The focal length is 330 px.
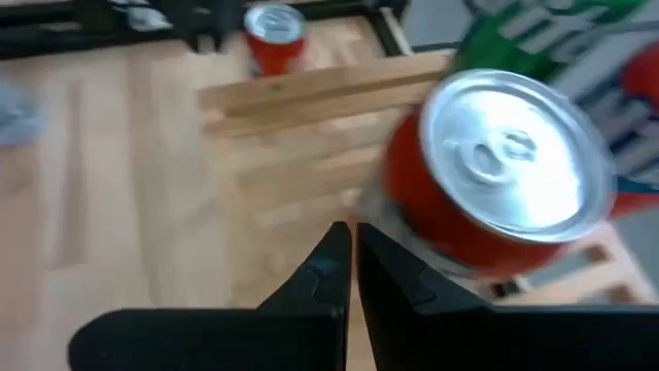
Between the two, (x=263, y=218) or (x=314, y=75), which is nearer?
(x=263, y=218)

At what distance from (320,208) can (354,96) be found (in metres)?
0.092

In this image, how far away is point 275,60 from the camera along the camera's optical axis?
333 mm

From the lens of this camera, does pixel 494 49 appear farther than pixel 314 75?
No

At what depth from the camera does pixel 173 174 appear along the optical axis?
1.256ft

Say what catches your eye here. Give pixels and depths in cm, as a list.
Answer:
- green can (535, 36): 17.1 cm

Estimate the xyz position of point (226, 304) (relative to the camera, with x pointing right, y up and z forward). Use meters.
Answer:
(-0.102, -0.123, 0.335)

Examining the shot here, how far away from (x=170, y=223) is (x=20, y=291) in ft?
0.476

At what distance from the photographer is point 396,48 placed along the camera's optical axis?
48.0cm

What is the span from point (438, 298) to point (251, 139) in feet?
0.607

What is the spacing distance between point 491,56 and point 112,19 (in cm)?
45.2

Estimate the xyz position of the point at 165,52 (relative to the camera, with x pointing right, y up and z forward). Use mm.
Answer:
(-221, 176, 451)

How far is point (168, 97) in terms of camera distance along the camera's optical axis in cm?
42.3

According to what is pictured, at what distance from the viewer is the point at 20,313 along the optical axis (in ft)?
1.019

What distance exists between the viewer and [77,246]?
0.340 meters

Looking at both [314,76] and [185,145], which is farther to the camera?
[185,145]

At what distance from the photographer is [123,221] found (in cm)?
35.6

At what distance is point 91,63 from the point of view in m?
0.429
